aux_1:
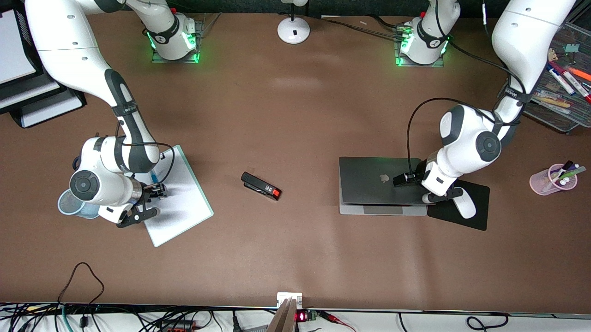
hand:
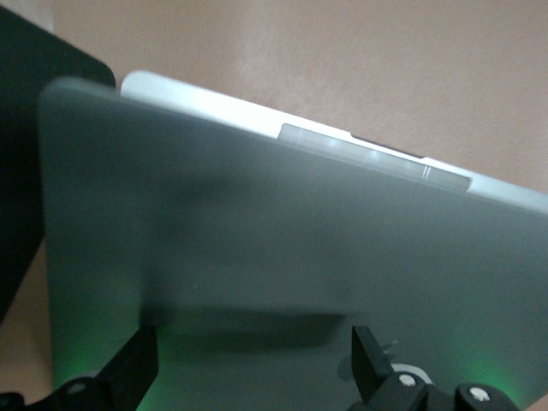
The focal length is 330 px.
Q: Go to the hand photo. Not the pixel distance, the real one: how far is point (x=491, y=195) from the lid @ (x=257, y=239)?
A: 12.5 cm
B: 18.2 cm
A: B
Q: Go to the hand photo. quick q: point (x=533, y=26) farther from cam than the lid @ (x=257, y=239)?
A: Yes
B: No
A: A
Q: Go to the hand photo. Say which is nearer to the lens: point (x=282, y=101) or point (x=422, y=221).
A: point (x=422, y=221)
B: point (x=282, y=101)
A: A
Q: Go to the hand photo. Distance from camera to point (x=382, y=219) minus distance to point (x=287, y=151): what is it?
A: 2.1 cm
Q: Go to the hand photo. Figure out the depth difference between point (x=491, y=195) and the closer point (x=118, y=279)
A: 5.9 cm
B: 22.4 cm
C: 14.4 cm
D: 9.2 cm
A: D
